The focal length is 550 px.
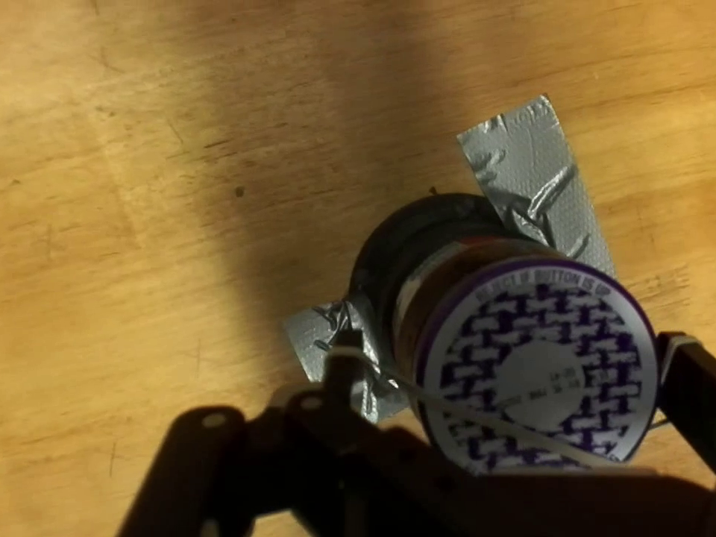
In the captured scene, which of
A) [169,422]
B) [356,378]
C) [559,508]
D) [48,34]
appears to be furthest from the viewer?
[169,422]

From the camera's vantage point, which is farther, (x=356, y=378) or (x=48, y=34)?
(x=48, y=34)

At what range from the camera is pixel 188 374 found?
0.915 ft

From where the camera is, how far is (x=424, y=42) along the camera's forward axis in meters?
0.249

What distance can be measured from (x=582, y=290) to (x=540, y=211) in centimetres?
12.7

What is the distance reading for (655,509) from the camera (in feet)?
0.275

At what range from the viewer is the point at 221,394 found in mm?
281

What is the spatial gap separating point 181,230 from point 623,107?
0.718ft

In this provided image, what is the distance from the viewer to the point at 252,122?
257mm

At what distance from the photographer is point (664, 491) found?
3.45 inches

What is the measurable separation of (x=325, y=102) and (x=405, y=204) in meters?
0.060

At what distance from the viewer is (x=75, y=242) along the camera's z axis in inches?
10.52

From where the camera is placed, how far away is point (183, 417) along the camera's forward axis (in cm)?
11.2

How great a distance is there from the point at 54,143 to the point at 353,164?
5.28 inches

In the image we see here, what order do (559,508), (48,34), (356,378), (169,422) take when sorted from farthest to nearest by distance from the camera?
(169,422), (48,34), (356,378), (559,508)

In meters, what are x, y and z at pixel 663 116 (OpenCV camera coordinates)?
(0.148, -0.074, 0.254)

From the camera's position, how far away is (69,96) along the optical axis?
0.255 metres

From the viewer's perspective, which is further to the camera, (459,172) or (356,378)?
(459,172)

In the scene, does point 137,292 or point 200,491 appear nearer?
point 200,491

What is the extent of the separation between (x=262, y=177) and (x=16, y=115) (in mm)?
109

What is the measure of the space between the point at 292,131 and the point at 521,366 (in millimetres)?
161

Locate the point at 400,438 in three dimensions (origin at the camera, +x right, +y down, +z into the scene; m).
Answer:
(0.007, 0.030, 0.095)

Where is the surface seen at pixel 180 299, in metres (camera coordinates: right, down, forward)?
(-0.085, 0.015, 0.272)
